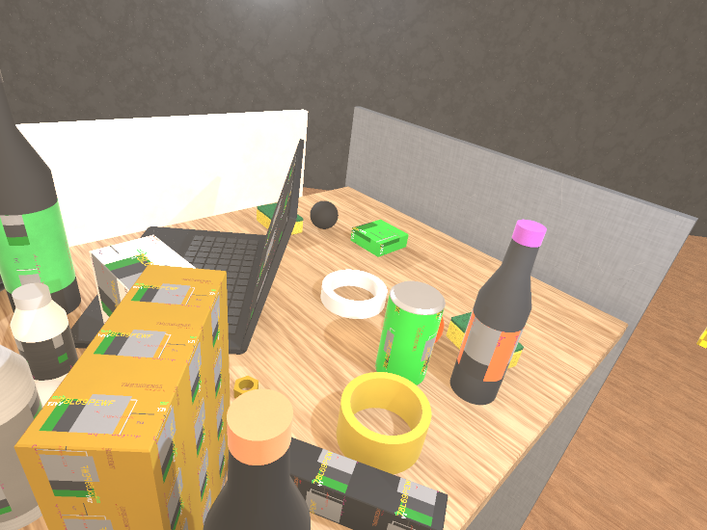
the nut at [244, 384] camera distance	509 mm
the box at [368, 498] depth value	366 mm
true distance the spot at pixel [289, 253] to the box at [368, 498]	498 mm
depth margin the spot at pixel [634, 356] over the spot at pixel [419, 486]	1646 mm
straight-line distance the spot at pixel [634, 356] to the spot at pixel [320, 490]	2149 mm
camera-to-spot at pixel [19, 481] distance	338 mm
the bottle at [18, 198] z-depth	488 mm
depth reading for the spot at pixel [320, 490]	375 mm
